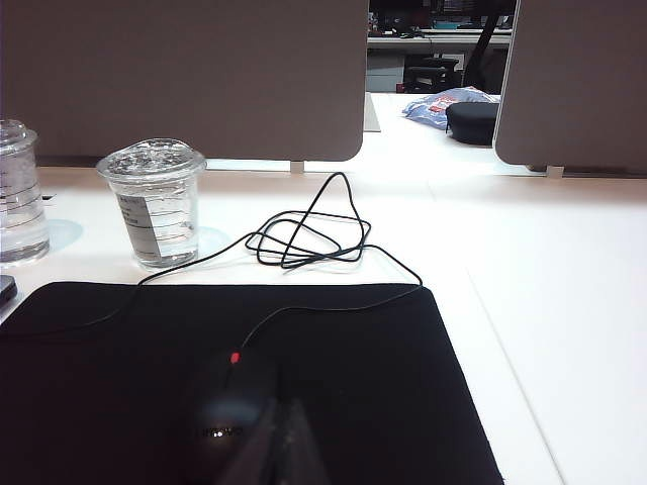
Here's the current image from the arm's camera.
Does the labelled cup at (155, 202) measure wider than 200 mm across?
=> no
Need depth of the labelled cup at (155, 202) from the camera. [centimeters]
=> 42 cm.
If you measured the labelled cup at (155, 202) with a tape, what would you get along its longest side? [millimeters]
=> It's 126 mm long.
